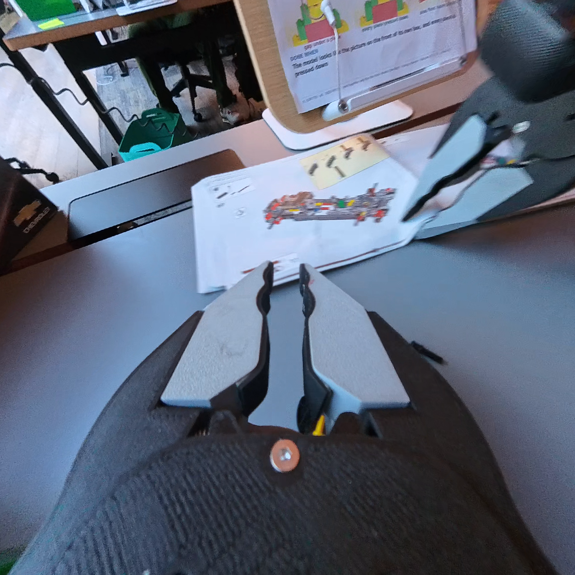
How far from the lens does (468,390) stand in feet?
0.586

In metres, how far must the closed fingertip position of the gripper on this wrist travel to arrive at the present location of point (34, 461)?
0.239

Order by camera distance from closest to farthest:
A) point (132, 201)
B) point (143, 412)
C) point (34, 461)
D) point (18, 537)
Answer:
point (143, 412)
point (18, 537)
point (34, 461)
point (132, 201)

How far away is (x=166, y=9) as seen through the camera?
0.955 meters

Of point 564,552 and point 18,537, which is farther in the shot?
point 18,537

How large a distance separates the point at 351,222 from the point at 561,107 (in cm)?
15.7

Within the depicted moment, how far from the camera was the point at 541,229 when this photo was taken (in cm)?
24.9

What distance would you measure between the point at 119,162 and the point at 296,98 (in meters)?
2.059

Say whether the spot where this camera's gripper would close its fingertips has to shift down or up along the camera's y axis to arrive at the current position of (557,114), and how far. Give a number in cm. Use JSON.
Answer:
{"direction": "up", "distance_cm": 8.7}

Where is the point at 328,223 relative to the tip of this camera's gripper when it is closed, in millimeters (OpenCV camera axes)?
(47, -57, 119)

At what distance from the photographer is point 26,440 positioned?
188 millimetres

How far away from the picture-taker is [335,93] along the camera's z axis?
0.275m

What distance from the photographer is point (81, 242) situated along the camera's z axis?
31.5 cm

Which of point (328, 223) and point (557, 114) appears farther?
point (328, 223)

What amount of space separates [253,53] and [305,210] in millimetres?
161

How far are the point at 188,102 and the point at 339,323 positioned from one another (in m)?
2.835

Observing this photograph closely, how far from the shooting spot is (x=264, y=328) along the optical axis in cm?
8.9

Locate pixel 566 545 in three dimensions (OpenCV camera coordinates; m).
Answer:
(0.154, 0.143, 0.133)

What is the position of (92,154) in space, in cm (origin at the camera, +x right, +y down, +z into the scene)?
(-120.9, -82.4, 149.3)

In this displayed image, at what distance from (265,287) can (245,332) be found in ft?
0.096

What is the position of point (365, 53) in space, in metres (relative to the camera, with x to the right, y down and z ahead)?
(0.089, -0.268, 0.276)

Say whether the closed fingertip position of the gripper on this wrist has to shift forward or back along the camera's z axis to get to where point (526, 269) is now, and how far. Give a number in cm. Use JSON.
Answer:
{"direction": "forward", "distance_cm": 7.4}

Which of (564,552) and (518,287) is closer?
(564,552)

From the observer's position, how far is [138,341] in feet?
0.738

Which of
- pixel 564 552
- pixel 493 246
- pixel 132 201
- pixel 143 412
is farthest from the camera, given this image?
pixel 132 201

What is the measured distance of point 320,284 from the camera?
0.111 metres

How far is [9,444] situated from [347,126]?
53.6 centimetres
